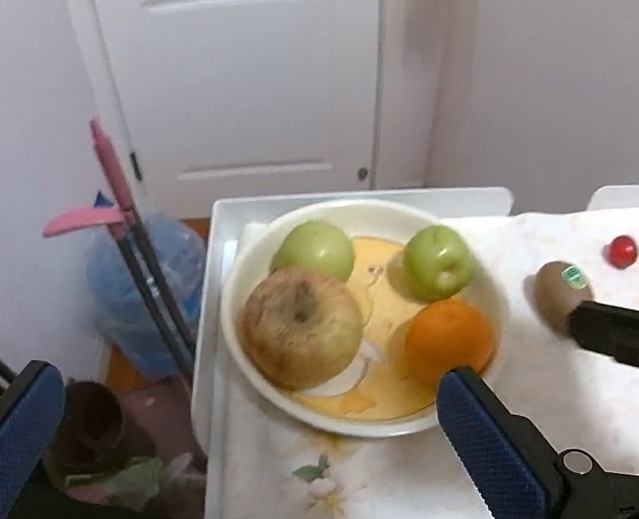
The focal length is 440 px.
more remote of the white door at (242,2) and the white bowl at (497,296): The white door.
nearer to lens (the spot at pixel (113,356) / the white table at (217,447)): The white table at (217,447).
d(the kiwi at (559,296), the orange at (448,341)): 4.7 in.
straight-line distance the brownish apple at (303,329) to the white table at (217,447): 3.6 in.
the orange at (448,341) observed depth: 9.9 in.
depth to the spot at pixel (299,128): 49.6 in.
